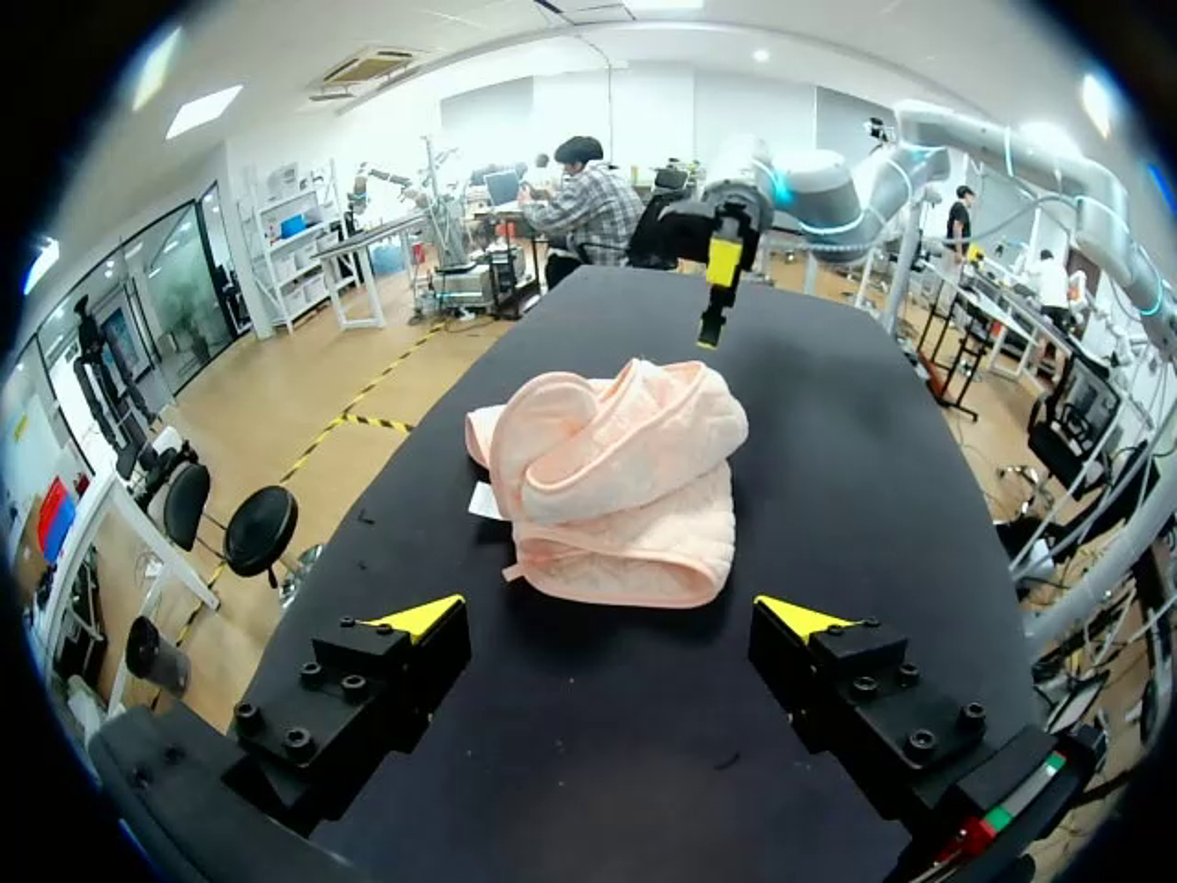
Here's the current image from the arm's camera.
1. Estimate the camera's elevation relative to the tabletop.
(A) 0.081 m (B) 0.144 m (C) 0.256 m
(C) 0.256 m
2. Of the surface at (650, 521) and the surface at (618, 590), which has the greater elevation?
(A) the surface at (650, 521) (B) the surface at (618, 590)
(A) the surface at (650, 521)
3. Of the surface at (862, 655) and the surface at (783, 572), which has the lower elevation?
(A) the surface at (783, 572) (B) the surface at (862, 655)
(A) the surface at (783, 572)
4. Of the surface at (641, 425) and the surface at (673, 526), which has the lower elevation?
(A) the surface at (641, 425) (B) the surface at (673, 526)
(B) the surface at (673, 526)
